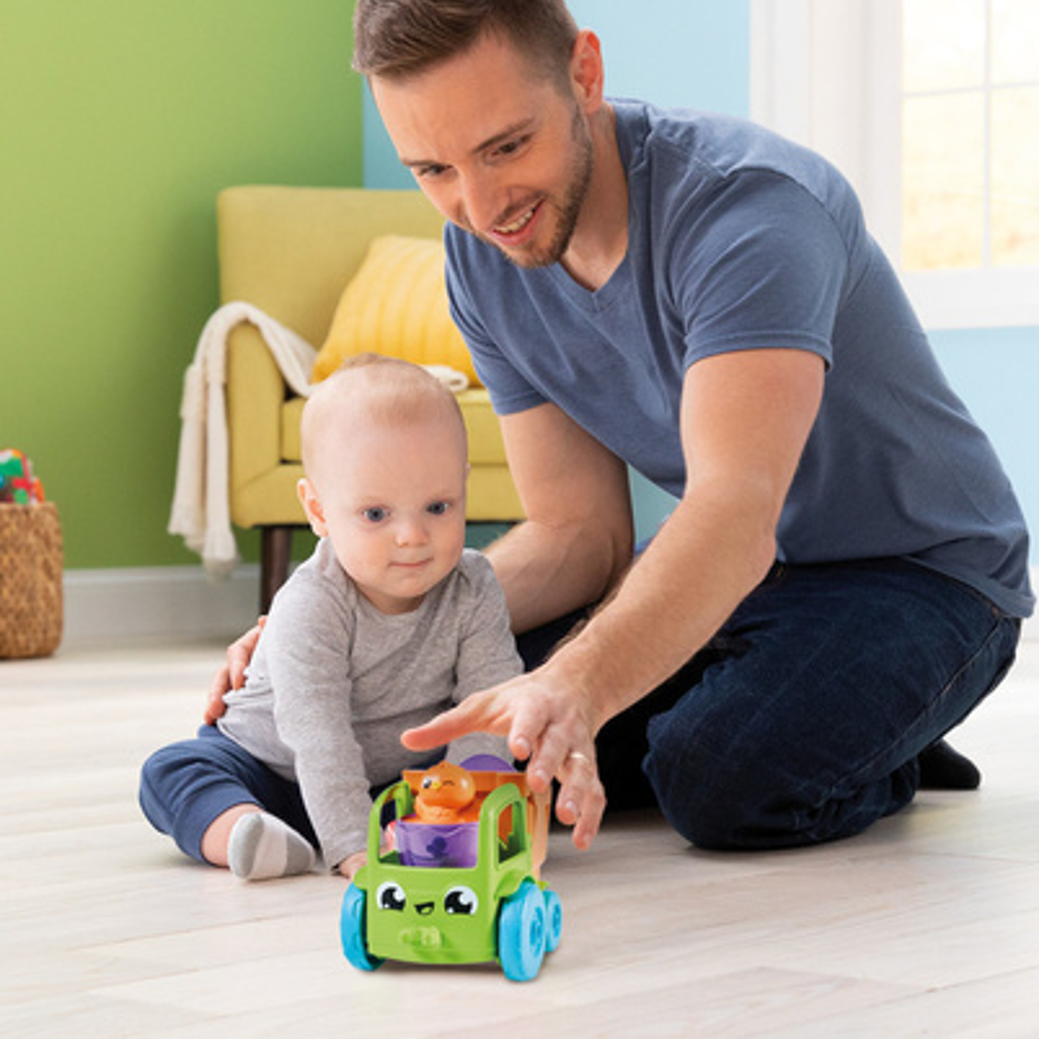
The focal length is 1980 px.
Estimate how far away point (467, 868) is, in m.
1.200
